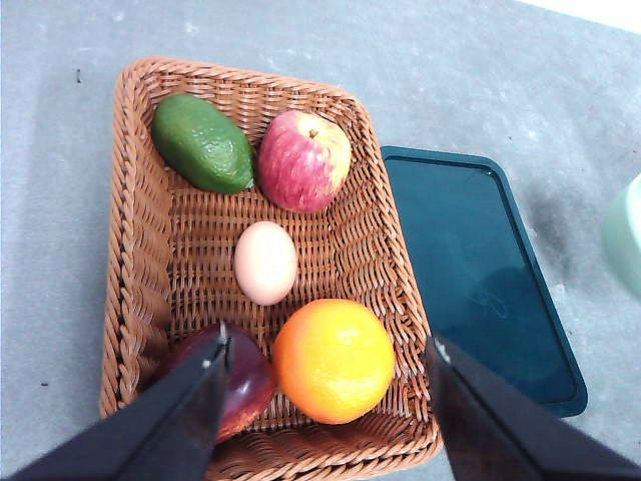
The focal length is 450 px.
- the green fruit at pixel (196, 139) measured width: 55 mm.
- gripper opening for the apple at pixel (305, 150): 68 mm.
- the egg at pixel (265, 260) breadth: 43 mm.
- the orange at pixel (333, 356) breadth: 74 mm.
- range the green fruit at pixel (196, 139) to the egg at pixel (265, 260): 99 mm.
